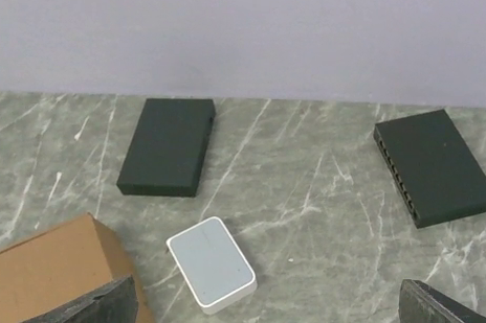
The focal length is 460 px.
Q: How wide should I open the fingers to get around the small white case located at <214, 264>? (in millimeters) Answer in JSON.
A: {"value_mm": 70}
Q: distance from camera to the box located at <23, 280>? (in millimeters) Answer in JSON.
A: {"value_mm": 472}
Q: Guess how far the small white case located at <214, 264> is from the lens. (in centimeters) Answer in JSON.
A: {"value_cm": 51}
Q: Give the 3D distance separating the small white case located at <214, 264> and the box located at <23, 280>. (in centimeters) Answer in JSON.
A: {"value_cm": 20}
